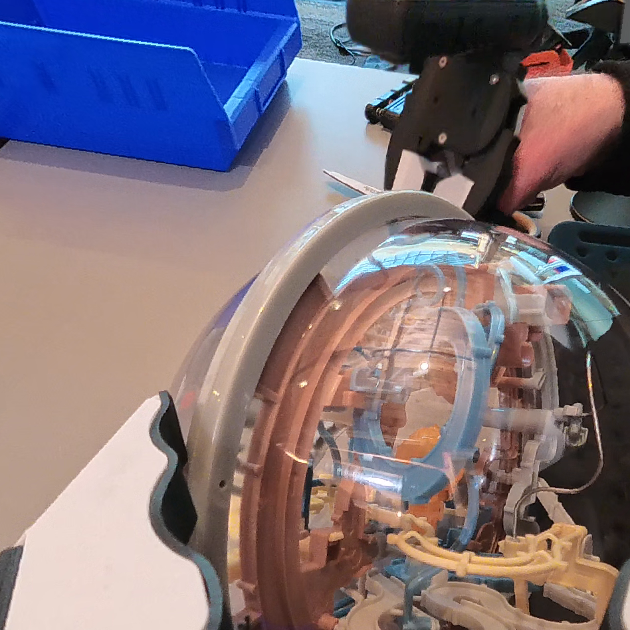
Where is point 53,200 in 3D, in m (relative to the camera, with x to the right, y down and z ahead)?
(-0.208, -0.081, 0.533)

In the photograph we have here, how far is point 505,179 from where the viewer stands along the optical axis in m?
0.330

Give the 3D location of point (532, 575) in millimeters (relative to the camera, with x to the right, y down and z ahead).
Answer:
(50, 60, 107)

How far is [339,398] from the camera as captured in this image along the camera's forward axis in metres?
0.134

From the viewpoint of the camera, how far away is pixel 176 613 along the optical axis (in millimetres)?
69

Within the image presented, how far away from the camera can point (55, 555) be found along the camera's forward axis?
0.084 metres

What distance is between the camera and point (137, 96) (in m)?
0.516

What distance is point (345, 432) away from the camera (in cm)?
13.0

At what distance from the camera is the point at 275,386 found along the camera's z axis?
13.5cm

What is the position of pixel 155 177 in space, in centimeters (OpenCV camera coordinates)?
(-13.0, -10.7, 54.9)

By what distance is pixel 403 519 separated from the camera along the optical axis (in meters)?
0.116

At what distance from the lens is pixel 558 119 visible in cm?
34.6
